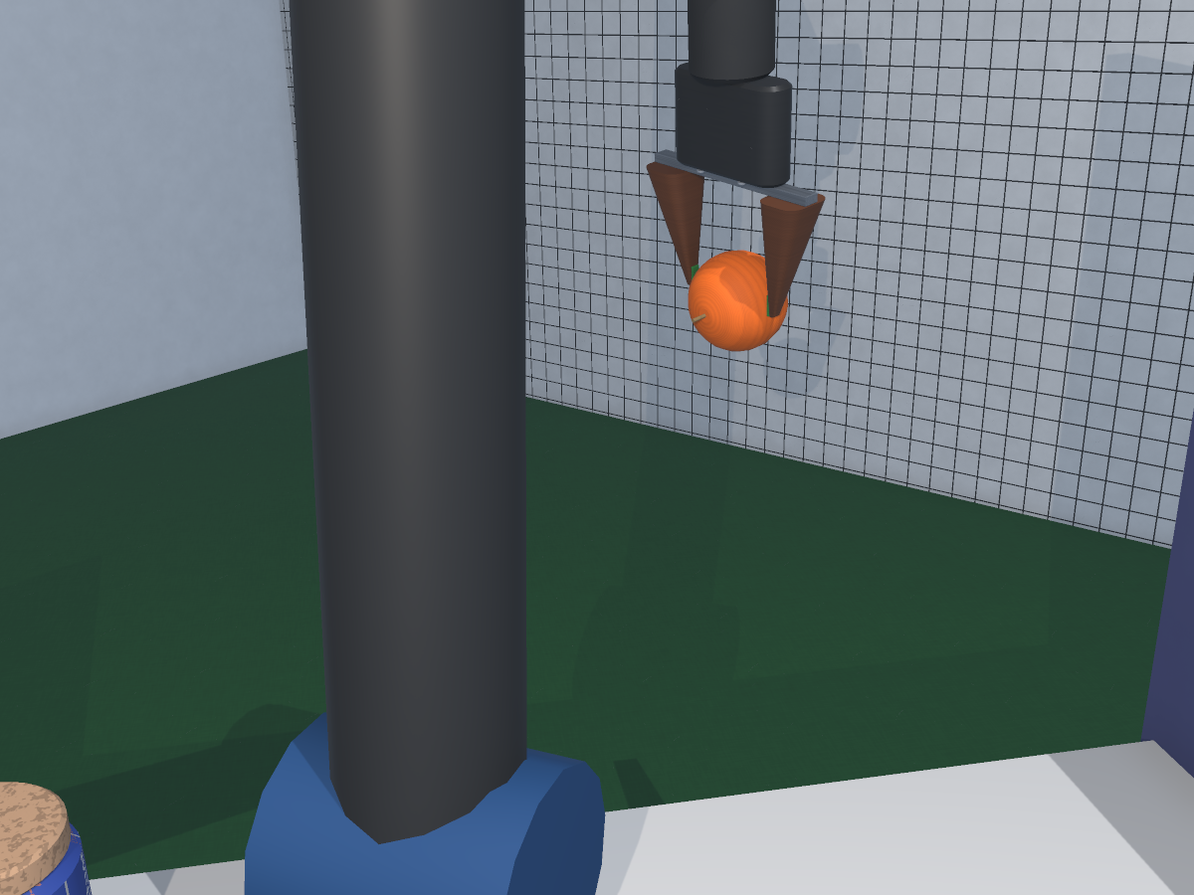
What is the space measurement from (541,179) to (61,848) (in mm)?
2958

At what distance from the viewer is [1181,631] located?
2.468ft

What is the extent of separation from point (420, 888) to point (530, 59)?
120.59 inches

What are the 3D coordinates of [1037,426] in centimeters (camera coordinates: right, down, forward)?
(95.9, -4.7, 270.9)

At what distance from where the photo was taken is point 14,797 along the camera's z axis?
572 millimetres

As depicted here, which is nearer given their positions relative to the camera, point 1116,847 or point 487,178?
point 487,178

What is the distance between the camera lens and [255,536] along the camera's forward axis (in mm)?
2750

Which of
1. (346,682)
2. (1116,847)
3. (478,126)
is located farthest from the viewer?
(1116,847)

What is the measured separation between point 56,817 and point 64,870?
0.023m

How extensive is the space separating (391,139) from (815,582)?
220.1 cm

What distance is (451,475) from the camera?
0.415 m

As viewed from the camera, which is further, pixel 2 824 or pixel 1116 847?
pixel 1116 847

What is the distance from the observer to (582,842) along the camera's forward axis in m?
0.499

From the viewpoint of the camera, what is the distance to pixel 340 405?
41.3cm

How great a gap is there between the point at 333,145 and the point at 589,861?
0.987ft

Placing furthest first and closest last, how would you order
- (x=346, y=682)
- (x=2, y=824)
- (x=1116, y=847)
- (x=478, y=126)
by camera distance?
(x=1116, y=847)
(x=2, y=824)
(x=346, y=682)
(x=478, y=126)

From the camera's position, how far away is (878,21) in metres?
2.665

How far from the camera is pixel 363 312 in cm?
39.9

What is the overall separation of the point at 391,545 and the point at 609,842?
0.352 metres

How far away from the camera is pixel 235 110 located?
3754 mm

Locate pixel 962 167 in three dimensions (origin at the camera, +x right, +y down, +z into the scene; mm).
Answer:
(777, -596, 2645)

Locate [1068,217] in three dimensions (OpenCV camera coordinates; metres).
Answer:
(0.962, -0.470, 2.540)

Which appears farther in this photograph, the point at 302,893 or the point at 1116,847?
the point at 1116,847
